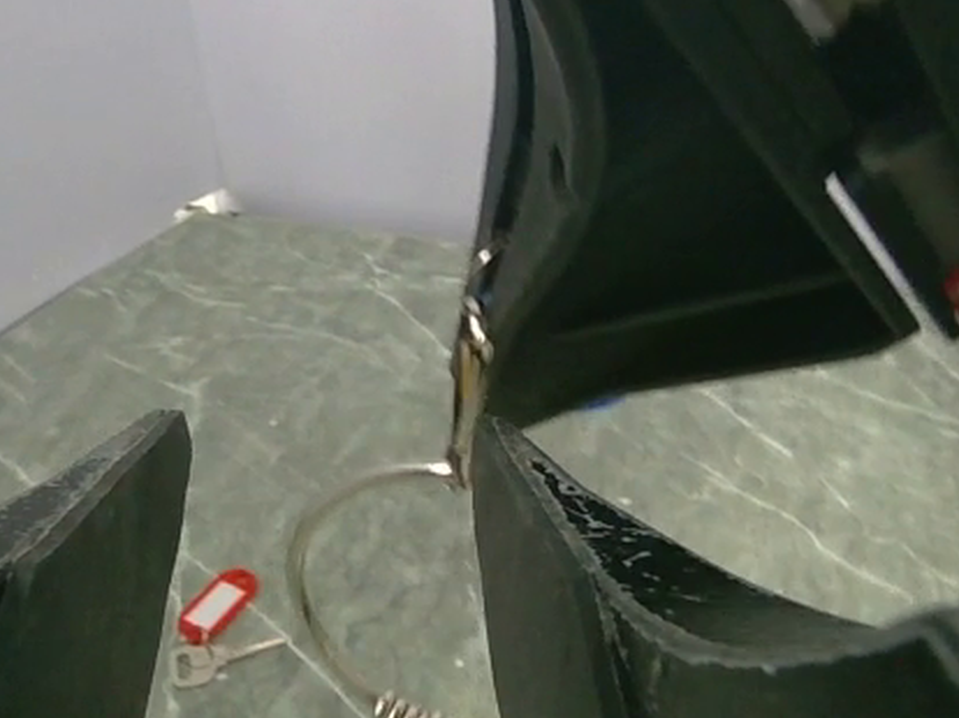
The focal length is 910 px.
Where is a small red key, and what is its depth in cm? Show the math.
Location: (230, 591)
Edge pixels: (185, 639), (252, 572)
Size in the image = √((252 − 185)² + (639 − 572)²) = 95 px
Actual size ≈ 4.8 cm
Depth = focal length × actual size / size in the image = 910 × 4.8 / 95 = 46.0 cm
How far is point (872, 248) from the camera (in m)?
0.124
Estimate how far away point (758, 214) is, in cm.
13.0
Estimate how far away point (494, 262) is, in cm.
15.2
